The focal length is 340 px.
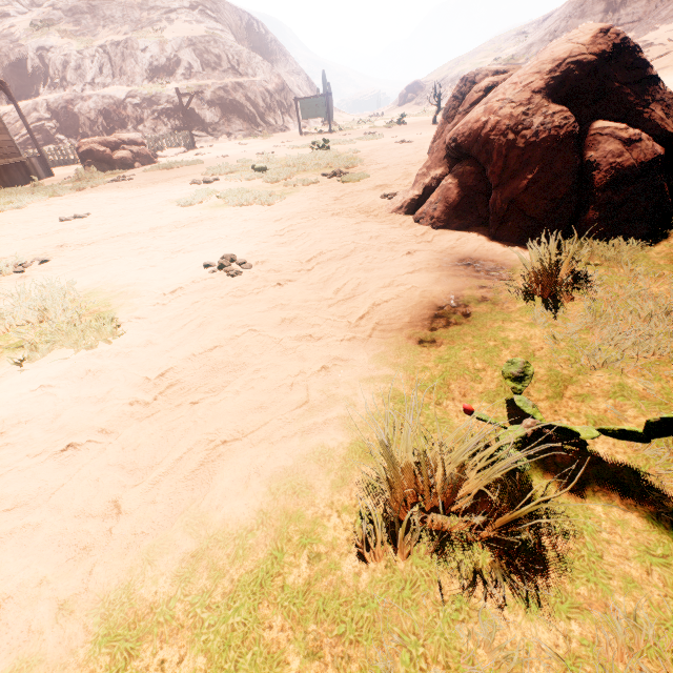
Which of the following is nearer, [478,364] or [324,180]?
[478,364]

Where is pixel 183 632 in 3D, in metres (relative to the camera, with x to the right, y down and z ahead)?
(-0.49, 0.94, 1.07)

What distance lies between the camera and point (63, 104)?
70.1 ft

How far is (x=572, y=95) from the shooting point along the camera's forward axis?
327 centimetres

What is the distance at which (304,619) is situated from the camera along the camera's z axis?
1.06 metres

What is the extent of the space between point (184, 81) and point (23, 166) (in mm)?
15562

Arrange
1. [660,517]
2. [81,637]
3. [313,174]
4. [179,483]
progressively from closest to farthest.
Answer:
[81,637]
[660,517]
[179,483]
[313,174]

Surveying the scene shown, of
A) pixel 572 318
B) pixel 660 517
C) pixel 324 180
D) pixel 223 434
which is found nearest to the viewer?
pixel 660 517

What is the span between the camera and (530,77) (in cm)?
332

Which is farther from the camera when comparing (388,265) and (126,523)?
(388,265)

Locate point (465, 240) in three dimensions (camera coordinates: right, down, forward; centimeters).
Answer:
(139, -104, 362)

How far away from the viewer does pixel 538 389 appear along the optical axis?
176 cm

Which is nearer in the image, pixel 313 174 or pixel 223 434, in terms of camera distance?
pixel 223 434

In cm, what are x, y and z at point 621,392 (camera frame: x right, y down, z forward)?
(141, 28, 166)

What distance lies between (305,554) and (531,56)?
40.5m

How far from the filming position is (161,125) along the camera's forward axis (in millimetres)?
21797

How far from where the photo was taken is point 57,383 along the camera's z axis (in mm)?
2293

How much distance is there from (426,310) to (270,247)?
7.79 feet

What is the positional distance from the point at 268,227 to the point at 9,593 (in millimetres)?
4566

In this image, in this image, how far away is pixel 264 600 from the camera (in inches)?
43.8

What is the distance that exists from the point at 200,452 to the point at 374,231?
342 cm

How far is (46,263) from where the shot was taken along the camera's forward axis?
461 centimetres

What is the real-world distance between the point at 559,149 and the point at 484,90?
5.76 ft
